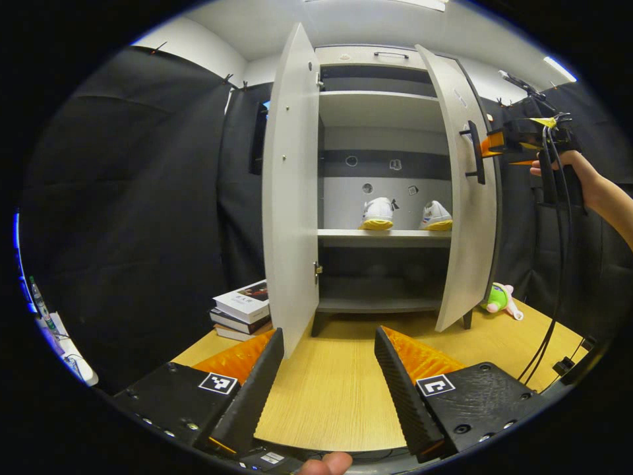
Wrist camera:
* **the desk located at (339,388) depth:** 334mm.
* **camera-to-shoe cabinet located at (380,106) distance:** 490mm.
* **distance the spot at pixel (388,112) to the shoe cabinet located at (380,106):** 47mm.
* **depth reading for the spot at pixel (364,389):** 323mm.
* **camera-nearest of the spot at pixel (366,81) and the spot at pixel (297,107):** The spot at pixel (297,107).
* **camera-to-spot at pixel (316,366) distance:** 420mm.
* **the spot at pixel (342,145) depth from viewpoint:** 692mm.
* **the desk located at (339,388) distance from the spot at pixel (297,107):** 633mm.
